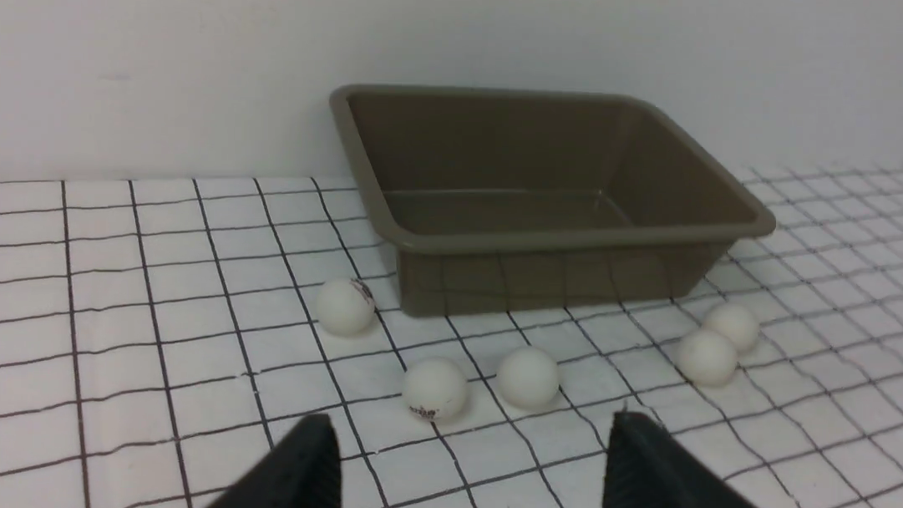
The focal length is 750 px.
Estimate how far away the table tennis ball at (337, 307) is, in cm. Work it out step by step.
True size ≈ 4.1 cm
Endpoints: (314, 307), (374, 307)
Apparent size = 374 - 314 = 60 px
Depth = focal length × true size / apparent size = 750 × 4.1 / 60 = 51.2 cm
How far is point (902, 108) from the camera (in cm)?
86.7
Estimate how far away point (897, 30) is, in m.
0.785
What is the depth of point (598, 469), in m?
0.459
